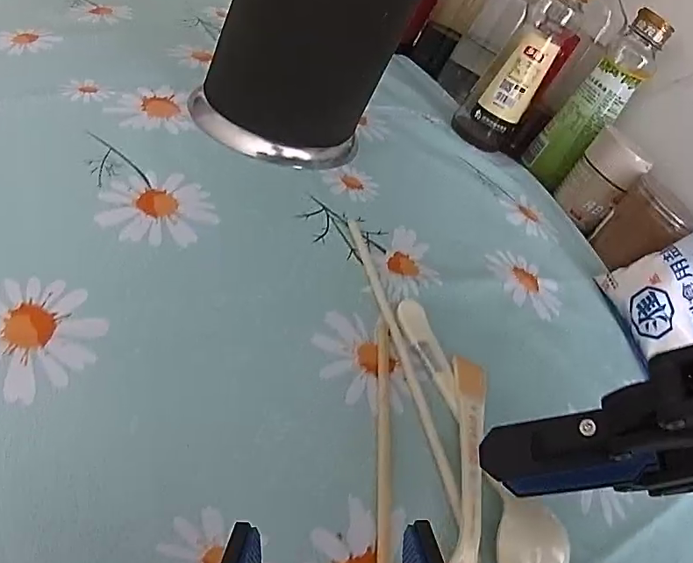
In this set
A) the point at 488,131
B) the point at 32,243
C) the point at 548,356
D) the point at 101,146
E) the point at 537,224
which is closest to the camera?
the point at 32,243

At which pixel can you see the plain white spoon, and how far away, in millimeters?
(532,553), 182 millimeters

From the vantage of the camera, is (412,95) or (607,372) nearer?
(607,372)

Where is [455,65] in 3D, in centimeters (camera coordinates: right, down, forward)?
(11.5, -23.7, 54.5)

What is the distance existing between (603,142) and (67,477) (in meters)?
0.436

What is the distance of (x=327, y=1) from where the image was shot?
0.267m

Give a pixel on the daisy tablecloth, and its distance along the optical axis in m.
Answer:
(123, 431), 0.170 m

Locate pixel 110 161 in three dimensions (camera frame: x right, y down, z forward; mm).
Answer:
(-126, -70, 272)

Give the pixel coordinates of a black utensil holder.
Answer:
(323, 36)

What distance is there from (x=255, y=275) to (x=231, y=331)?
0.037 m

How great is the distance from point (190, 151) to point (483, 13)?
37.6cm

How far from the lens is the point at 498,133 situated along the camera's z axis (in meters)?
0.475

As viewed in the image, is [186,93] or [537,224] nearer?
[186,93]

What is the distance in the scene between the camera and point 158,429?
0.579 ft

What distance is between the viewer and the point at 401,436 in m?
0.216

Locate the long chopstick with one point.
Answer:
[382, 518]

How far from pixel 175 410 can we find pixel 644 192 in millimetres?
377

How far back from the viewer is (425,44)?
574 millimetres

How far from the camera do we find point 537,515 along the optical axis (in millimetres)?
198

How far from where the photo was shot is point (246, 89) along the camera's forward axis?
30.9 centimetres

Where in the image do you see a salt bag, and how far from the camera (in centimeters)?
(674, 307), 34.4 centimeters

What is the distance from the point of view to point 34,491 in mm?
142
